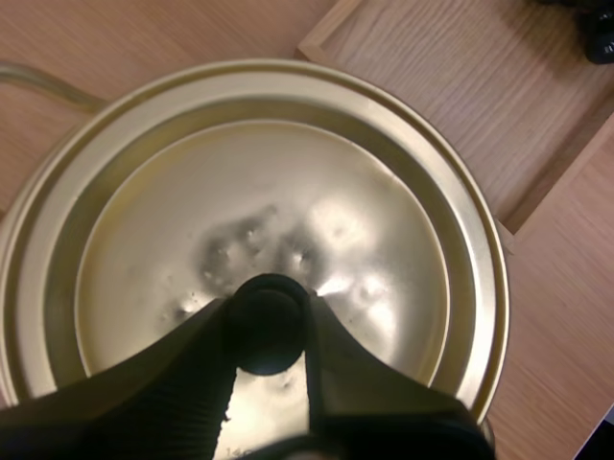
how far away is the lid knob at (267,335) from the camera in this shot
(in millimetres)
roughly 118 millimetres
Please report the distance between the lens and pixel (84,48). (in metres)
roughly 0.182 metres
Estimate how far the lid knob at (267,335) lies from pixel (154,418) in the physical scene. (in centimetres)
roughly 4.9 centimetres
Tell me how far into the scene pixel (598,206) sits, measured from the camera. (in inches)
roughly 9.5 inches
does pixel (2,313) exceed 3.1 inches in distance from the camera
yes
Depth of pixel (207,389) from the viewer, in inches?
roughly 4.0 inches
